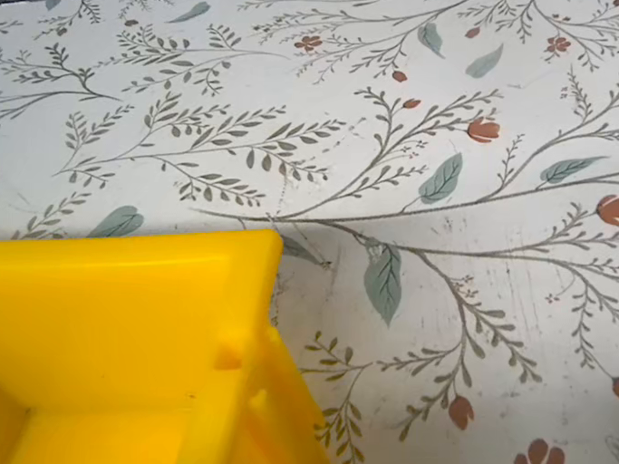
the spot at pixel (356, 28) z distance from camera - 362 millimeters
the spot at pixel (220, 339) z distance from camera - 148 millimeters
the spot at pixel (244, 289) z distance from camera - 155 millimeters
